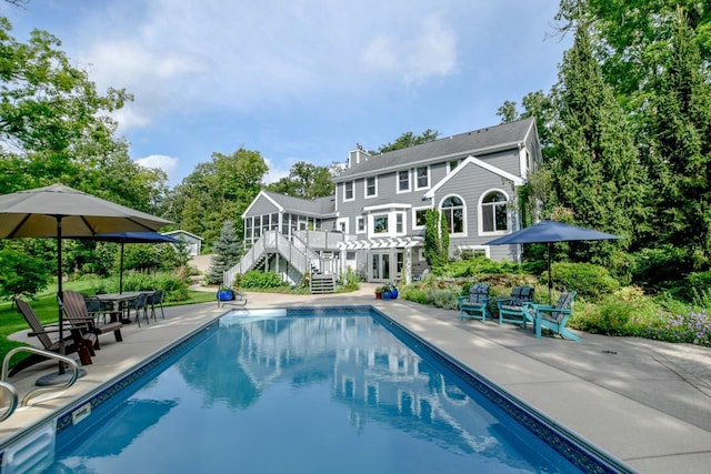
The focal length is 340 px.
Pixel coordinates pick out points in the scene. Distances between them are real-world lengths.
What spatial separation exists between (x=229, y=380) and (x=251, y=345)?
253 centimetres

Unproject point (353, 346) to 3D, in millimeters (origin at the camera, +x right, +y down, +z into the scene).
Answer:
(-41, 2725, 8461)

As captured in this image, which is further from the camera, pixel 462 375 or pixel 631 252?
pixel 631 252

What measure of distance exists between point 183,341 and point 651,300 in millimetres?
12430

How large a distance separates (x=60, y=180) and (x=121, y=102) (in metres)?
4.88

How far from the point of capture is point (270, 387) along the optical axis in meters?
5.88

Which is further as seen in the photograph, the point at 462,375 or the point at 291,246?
the point at 291,246

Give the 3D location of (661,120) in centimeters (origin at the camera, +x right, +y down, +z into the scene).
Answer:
(898, -342, 1002)

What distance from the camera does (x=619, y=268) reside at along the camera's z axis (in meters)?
11.6

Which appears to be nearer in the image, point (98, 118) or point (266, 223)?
point (98, 118)

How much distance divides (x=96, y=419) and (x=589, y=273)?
12.5m

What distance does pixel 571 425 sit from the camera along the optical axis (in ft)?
11.2

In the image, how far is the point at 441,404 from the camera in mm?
5023

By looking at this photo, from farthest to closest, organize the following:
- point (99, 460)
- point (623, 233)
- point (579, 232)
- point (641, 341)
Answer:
point (623, 233)
point (579, 232)
point (641, 341)
point (99, 460)

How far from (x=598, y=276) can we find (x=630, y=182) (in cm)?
455

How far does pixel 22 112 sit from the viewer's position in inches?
426

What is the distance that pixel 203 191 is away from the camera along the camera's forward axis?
5412cm

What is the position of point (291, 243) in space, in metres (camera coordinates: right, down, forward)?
(-3.67, 0.38, 19.59)

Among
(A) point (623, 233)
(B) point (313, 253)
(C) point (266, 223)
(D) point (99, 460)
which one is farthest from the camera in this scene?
(C) point (266, 223)

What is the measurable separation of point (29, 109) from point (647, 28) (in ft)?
83.7

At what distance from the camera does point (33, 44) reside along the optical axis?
38.8ft

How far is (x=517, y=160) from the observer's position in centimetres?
1839

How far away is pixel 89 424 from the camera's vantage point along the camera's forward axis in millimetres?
4500
